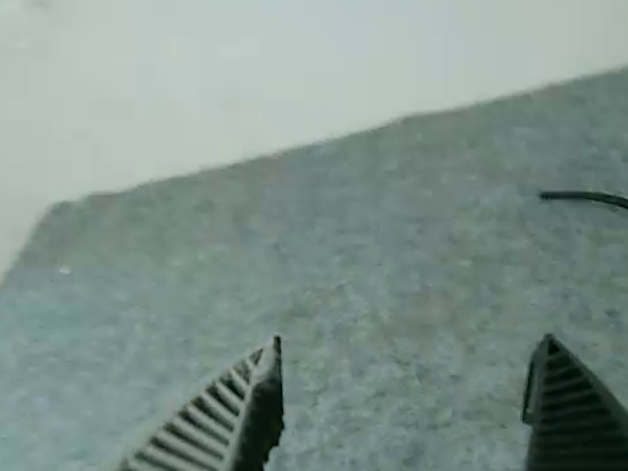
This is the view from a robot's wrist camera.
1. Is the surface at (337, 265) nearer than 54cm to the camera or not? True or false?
True.
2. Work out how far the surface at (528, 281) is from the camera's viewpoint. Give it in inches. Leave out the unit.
12.7
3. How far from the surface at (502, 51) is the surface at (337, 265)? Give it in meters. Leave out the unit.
0.212
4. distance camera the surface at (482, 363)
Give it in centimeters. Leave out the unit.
29.8
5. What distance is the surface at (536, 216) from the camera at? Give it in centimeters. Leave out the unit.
35.2
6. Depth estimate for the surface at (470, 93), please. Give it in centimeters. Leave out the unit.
47.7
